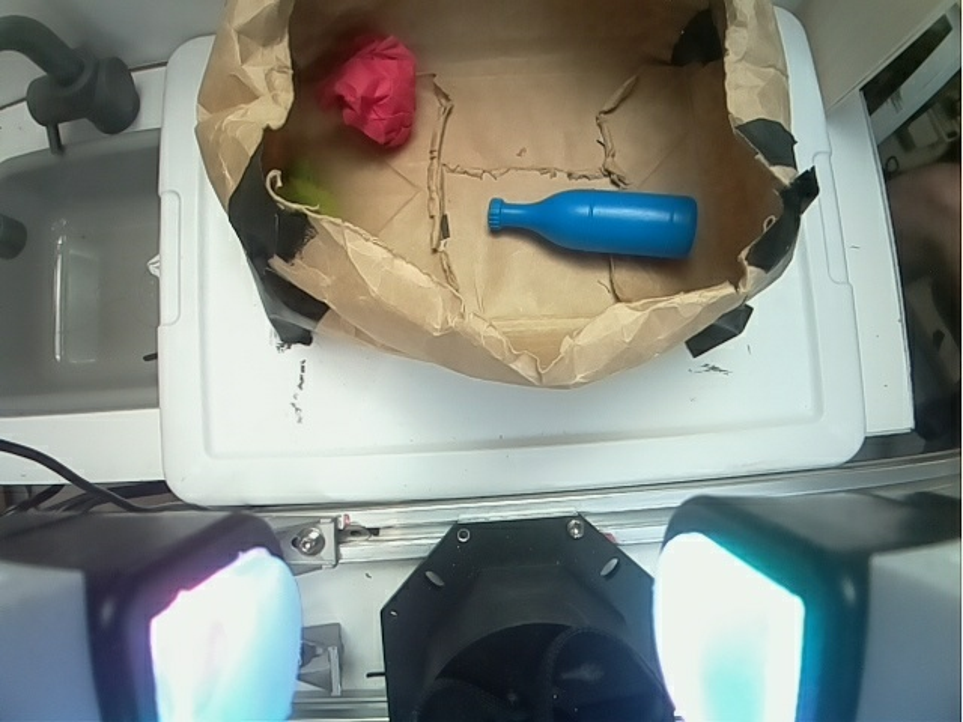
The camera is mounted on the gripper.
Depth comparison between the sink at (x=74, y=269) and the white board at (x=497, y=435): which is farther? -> the sink
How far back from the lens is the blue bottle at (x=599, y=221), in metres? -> 0.264 metres
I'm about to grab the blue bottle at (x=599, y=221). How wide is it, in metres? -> 0.034 metres
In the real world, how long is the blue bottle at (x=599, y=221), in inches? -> 4.4 inches
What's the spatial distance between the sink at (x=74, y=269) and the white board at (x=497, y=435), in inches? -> 13.2 inches
